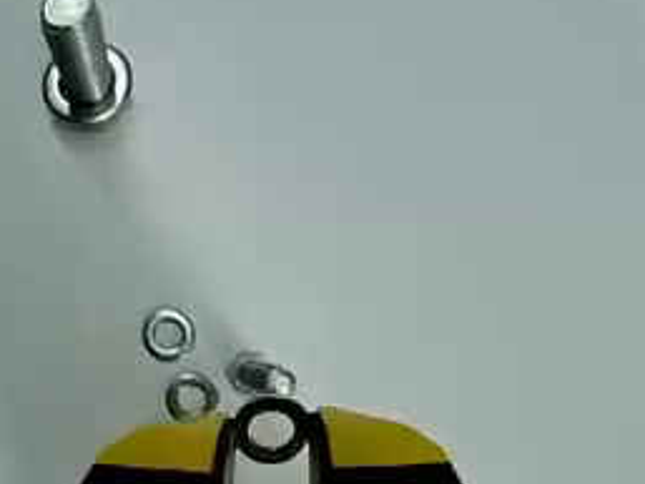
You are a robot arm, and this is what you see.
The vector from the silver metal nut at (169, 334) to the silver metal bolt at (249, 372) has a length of 3 cm.
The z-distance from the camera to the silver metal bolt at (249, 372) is 19 cm.
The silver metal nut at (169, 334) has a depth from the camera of 19 cm.
